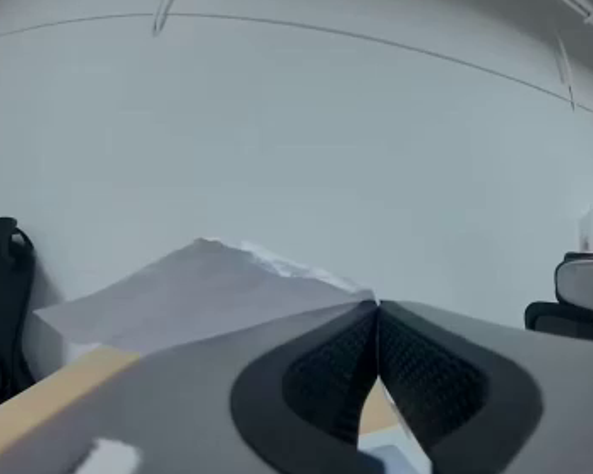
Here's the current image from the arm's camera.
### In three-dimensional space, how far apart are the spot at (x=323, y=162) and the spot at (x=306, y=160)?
2.7 inches

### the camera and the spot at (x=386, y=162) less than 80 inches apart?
Yes

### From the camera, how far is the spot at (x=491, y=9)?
37.9 inches

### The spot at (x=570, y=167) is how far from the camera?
39.7 inches

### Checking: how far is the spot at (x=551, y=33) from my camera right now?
38.3 inches

